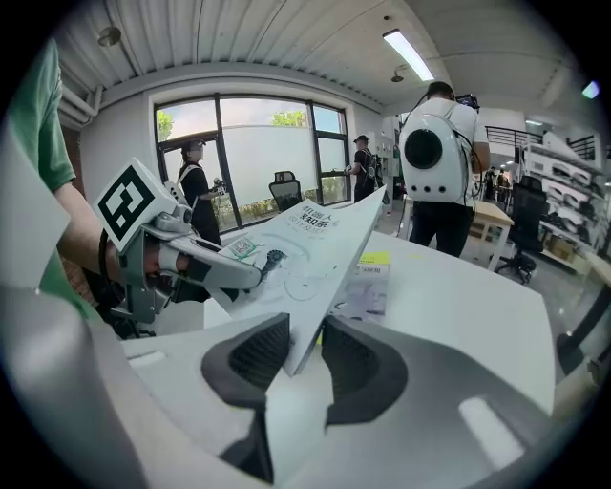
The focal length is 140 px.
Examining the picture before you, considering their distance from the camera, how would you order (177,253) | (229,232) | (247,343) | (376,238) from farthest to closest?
1. (229,232)
2. (376,238)
3. (177,253)
4. (247,343)

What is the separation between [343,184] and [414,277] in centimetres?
329.2

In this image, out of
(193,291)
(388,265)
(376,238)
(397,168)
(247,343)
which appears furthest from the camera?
(397,168)

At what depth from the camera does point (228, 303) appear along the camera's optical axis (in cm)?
14.2

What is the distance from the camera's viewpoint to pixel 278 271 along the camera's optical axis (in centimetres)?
16.3

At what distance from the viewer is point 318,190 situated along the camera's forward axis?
2.786 m

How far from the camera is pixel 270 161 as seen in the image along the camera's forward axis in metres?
2.152

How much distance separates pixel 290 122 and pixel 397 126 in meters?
3.600

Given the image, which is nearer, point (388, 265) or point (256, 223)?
point (388, 265)

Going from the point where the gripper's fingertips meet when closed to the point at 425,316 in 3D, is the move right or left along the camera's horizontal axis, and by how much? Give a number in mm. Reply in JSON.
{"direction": "right", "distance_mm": 204}

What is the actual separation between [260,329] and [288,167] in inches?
105.35

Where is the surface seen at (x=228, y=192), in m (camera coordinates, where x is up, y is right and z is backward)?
(0.760, -1.184, -1.930)

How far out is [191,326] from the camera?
1.010m

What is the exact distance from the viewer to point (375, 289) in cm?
24.3

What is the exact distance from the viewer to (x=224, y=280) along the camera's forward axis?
126 millimetres

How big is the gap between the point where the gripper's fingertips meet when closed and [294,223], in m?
0.124

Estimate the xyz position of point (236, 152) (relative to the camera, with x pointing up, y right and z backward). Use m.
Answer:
(1.361, -1.069, -1.812)

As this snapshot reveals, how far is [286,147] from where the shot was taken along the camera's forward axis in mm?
2215

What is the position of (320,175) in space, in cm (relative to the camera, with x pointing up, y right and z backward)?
(134.7, 25.1, -268.5)

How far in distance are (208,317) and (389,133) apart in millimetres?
5053

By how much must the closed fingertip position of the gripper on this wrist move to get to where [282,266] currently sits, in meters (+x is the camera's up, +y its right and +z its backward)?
(0.025, -0.023, -0.060)

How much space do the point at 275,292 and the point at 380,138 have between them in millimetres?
3481

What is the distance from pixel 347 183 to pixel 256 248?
11.438ft

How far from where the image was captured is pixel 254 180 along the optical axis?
6.890ft

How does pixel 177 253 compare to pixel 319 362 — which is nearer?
pixel 177 253

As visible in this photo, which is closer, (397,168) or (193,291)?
(193,291)

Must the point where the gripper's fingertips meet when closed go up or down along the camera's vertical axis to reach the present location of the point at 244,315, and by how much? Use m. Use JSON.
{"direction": "down", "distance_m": 0.027}
